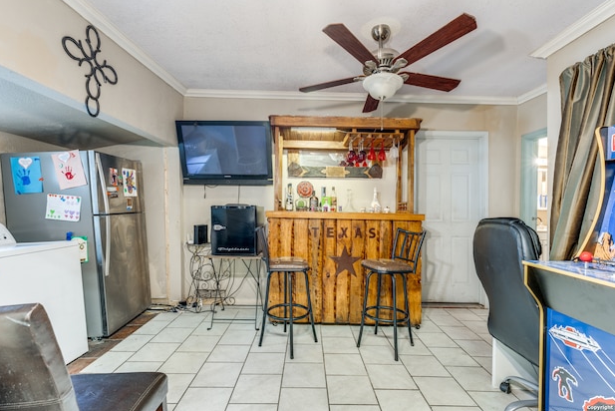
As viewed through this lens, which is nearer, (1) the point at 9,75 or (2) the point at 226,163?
(1) the point at 9,75

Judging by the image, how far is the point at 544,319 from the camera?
1416mm

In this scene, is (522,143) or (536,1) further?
(522,143)

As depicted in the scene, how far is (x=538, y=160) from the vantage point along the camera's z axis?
346cm

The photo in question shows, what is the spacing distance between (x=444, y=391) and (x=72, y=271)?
286 cm

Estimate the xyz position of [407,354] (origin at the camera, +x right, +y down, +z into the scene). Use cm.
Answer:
(82, 122, 235)

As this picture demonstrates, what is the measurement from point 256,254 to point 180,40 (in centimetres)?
203

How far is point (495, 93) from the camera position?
10.9 ft

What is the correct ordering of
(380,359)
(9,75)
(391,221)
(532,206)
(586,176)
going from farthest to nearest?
(532,206)
(391,221)
(380,359)
(586,176)
(9,75)

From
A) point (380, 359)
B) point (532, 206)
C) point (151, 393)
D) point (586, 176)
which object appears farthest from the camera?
point (532, 206)

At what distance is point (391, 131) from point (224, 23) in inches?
73.4

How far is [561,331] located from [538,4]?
2.01 metres

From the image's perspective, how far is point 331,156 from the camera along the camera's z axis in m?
3.55

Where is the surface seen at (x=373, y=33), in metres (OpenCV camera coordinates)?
(0.46, -1.21, 2.01)

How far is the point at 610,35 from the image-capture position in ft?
6.22

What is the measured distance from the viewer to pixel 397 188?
3.41m

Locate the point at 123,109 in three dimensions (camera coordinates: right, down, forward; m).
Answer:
(-1.54, -0.80, 2.41)

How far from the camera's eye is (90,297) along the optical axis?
8.45ft

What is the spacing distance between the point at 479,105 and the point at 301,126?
228 cm

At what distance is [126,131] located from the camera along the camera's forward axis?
2.81 m

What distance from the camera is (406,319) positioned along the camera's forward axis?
8.75 feet

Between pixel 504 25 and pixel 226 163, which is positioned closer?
pixel 504 25

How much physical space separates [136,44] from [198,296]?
2625 millimetres
